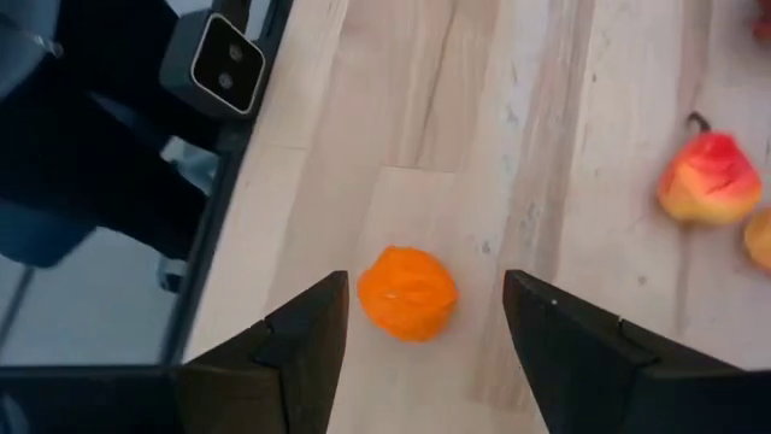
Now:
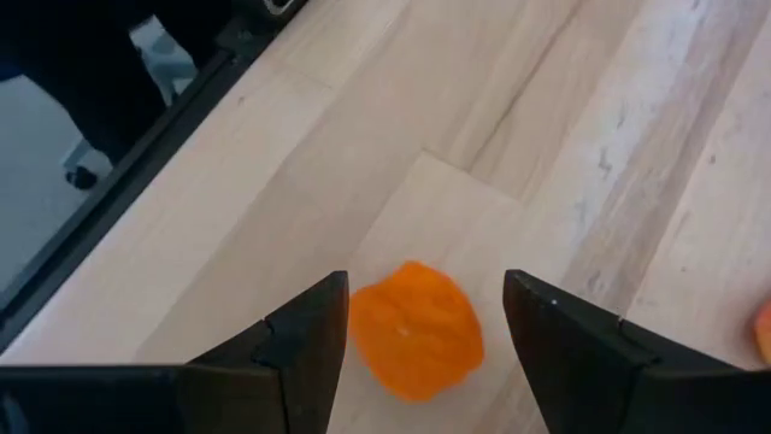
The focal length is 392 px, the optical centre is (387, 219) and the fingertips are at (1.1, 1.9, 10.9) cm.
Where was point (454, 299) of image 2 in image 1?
[428, 266]
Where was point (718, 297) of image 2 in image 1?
[628, 183]
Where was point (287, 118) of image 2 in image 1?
[281, 183]
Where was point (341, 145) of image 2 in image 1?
[323, 185]
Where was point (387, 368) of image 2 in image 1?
[391, 326]
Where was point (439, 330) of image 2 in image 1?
[421, 291]
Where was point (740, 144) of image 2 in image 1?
[612, 56]
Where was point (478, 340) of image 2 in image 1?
[454, 290]
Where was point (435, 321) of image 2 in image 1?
[417, 284]
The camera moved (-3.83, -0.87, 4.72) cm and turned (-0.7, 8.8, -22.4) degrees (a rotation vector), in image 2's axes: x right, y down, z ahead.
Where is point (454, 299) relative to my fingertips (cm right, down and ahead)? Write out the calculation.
Match in image 1: (428, 266)
Lens distortion: small
Corrected for the turn = (428, 266) rotated by (0.7, -8.8, 22.4) degrees = (349, 262)
Parallax in x = 349 - 454 = -105 px
Pixels from centre = 349 - 387 = -38 px
Depth = (focal length * move right - pixels from centre * move ahead) / parallax = (392 * (-3.83) - (-38) * 4.72) / (-105) = (-1501.36 - (-179.36)) / (-105) = -1322 / (-105) = 12.6 cm
Right of the camera = (x - centre x) * depth / focal length = (454 - 387) * 12.6 / 392 = 2.2 cm
Down from the camera = (y - centre y) * depth / focal length = (299 - 219) * 12.6 / 392 = 2.6 cm
From the fingertips = (right, down, depth) - fingertips = (2.2, 2.6, 12.6) - (1.1, 1.9, 10.9) = (1.1, 0.7, 1.7) cm
Between the fingers? maybe
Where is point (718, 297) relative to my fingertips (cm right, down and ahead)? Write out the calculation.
Match in image 1: (628, 183)
Lens distortion: small
Corrected for the turn = (628, 183) rotated by (0.7, -8.8, 22.4) degrees = (550, 258)
Parallax in x = 550 - 718 = -168 px
Pixels from centre = 550 - 387 = 163 px
Depth = (focal length * move right - pixels from centre * move ahead) / parallax = (392 * (-3.83) - 163 * 4.72) / (-168) = (-1501.36 - 769.36) / (-168) = -2270.72 / (-168) = 13.5 cm
Right of the camera: about 11.6 cm
Down from the camera: about 2.7 cm
From the fingertips = (right, down, depth) - fingertips = (11.6, 2.7, 13.5) - (1.1, 1.9, 10.9) = (10.5, 0.8, 2.6) cm
Between the fingers? no
